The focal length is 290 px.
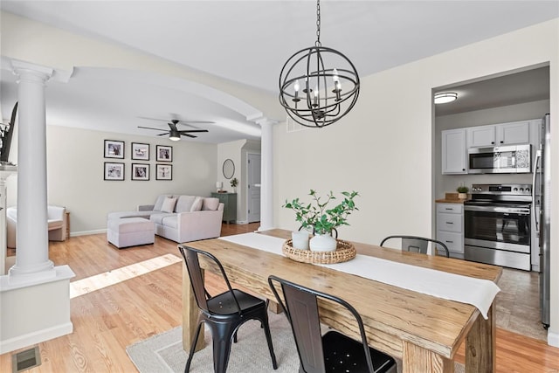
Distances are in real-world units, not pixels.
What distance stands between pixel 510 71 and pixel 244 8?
2.21 meters

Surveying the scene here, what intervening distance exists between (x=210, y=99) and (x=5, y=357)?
3020mm

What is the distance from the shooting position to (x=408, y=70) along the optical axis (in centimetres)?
295

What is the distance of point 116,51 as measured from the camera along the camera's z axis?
8.34ft

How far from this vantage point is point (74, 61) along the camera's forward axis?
2.33 meters

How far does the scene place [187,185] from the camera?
8000 millimetres

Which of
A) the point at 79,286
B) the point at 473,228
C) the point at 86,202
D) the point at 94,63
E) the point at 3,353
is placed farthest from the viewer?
the point at 86,202

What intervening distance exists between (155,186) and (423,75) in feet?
21.5

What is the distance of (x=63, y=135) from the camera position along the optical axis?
237 inches

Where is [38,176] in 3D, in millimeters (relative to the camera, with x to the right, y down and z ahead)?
(-1836, -80, 2180)

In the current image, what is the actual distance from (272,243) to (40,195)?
1823mm

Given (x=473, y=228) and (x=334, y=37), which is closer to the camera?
(x=334, y=37)

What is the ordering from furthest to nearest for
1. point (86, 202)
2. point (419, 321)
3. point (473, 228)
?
point (86, 202), point (473, 228), point (419, 321)

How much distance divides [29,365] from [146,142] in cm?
600

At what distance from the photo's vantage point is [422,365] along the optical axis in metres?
0.92

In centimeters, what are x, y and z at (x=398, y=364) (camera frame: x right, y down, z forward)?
(78, 116, 186)

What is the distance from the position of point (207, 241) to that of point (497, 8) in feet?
8.84

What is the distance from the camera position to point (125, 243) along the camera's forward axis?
4973 mm

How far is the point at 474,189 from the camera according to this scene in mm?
4516

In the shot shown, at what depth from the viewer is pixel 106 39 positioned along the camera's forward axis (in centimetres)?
243

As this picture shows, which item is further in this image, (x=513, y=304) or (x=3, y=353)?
(x=513, y=304)

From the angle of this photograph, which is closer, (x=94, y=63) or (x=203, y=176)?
(x=94, y=63)

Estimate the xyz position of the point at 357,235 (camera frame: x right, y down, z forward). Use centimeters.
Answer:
(92, 58, 337)
